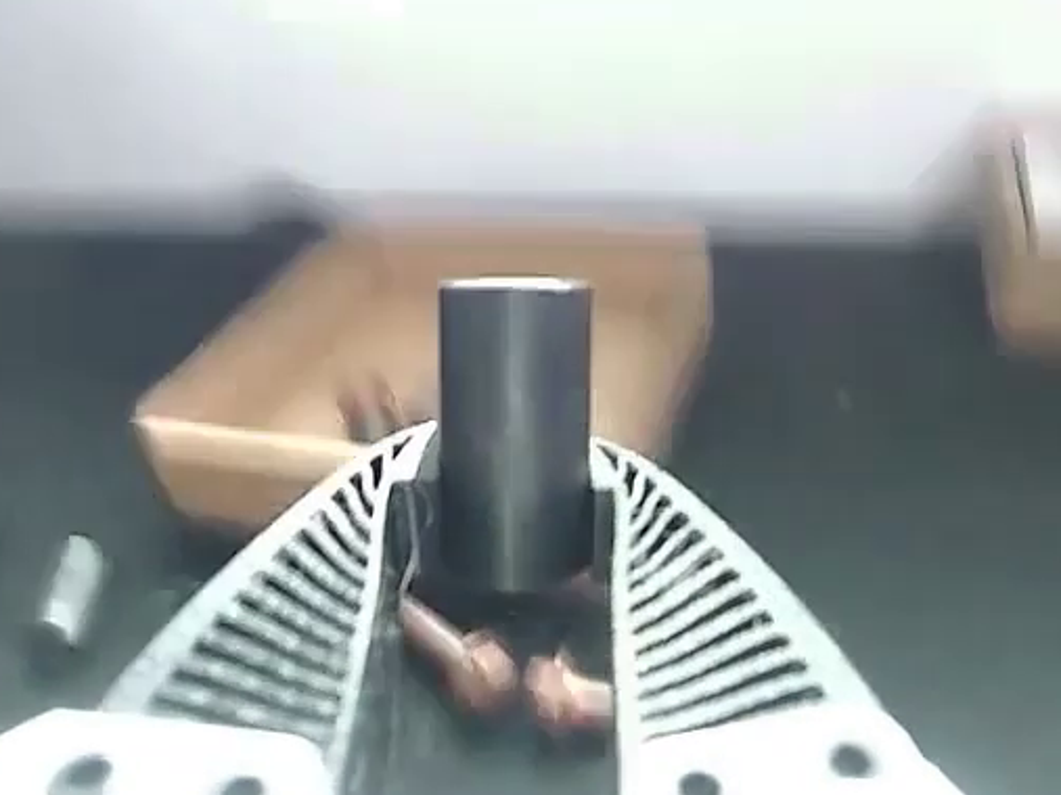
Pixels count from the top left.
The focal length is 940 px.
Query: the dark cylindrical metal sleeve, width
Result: About 1.8 cm
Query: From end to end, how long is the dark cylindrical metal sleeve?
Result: About 3.7 cm
